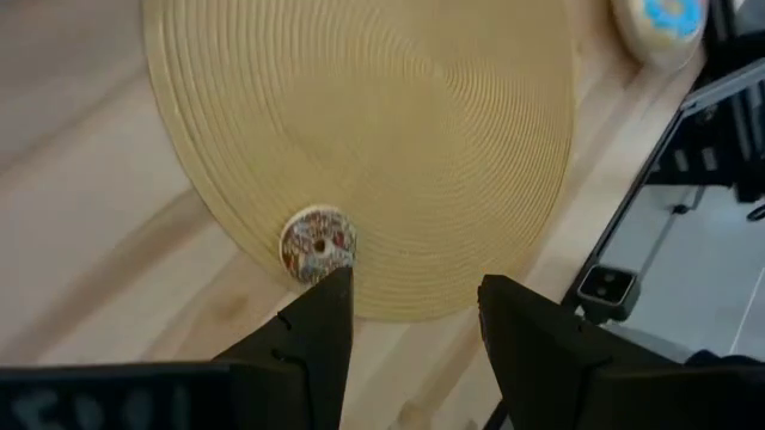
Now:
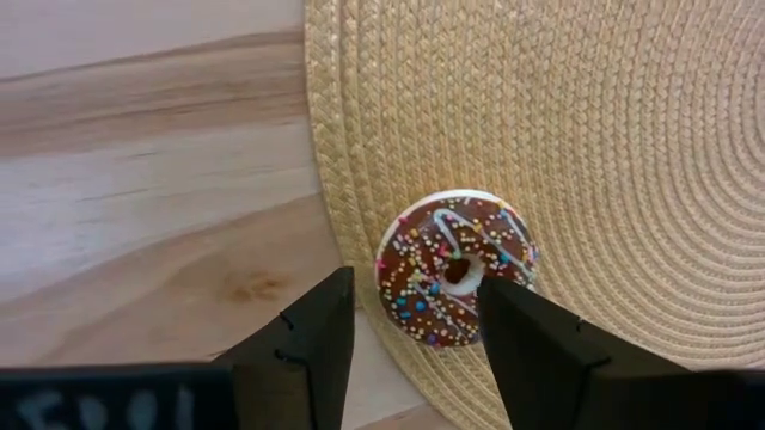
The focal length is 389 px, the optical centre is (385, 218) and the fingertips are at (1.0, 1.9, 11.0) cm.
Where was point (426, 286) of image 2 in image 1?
[307, 260]
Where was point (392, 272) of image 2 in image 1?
[290, 263]
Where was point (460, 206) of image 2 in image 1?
[302, 220]
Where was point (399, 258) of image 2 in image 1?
[290, 255]
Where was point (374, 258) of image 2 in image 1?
[280, 261]
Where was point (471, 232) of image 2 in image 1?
[313, 228]
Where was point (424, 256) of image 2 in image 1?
[299, 248]
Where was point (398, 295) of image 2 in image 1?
[298, 270]
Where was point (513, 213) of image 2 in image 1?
[327, 208]
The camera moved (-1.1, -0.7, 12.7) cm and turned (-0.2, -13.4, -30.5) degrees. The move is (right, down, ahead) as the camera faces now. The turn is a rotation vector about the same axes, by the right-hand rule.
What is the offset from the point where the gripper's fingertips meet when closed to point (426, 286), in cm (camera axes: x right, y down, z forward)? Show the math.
Same point in image 1: (307, 260)
Lens distortion: small
With the camera's turn undone = (307, 260) rotated by (0.2, 13.4, 30.5) degrees = (385, 237)
Disparity in y = 237 - 286 = -49 px
Pixels from centre = 237 - 218 = 19 px
Depth = (focal length * move down - pixels from centre * move ahead) / disparity = (389 * (-0.7) - 19 * 12.7) / (-49) = (-272.3 - 241.3) / (-49) = -513.6 / (-49) = 10.5 cm
Right of the camera = (x - centre x) * depth / focal length = (426 - 385) * 10.5 / 389 = 1.1 cm
Down from the camera = (y - centre y) * depth / focal length = (286 - 218) * 10.5 / 389 = 1.8 cm
Offset = (right, down, depth) - fingertips = (1.1, 1.8, 10.5) - (1.0, 1.9, 11.0) = (0.1, -0.1, -0.5) cm
Between the fingers? yes
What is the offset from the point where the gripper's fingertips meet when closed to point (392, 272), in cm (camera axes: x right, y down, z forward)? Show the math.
Same point in image 1: (290, 263)
Lens distortion: small
With the camera's turn undone = (290, 263) rotated by (0.2, 13.4, 30.5) degrees = (370, 231)
Disparity in y = 231 - 272 = -41 px
Pixels from centre = 231 - 218 = 13 px
Depth = (focal length * move down - pixels from centre * move ahead) / disparity = (389 * (-0.7) - 13 * 12.7) / (-41) = (-272.3 - 165.1) / (-41) = -437.4 / (-41) = 10.7 cm
Right of the camera = (x - centre x) * depth / focal length = (392 - 385) * 10.7 / 389 = 0.2 cm
Down from the camera = (y - centre y) * depth / focal length = (272 - 218) * 10.7 / 389 = 1.5 cm
Offset = (right, down, depth) - fingertips = (0.2, 1.5, 10.7) - (1.0, 1.9, 11.0) = (-0.8, -0.4, -0.3) cm
Between the fingers? yes
